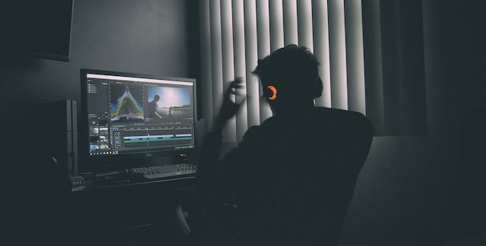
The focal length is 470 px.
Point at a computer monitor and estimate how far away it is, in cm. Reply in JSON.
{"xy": [134, 119], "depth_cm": 207.9}
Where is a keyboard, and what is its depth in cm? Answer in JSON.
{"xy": [164, 171], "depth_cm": 195.3}
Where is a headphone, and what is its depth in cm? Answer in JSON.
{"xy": [278, 91], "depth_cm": 137.9}
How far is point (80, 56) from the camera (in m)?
2.206
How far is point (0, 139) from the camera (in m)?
1.912
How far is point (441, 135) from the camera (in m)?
1.857
